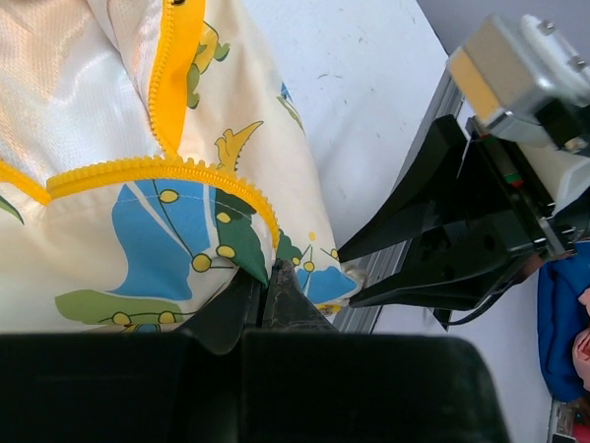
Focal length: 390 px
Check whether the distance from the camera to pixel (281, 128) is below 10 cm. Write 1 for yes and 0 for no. 0
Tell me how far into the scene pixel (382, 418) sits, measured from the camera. 3.0 cm.
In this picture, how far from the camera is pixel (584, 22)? 50.8 cm.
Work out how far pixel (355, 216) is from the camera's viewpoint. 38.6 cm.
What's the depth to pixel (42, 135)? 21.6 cm.
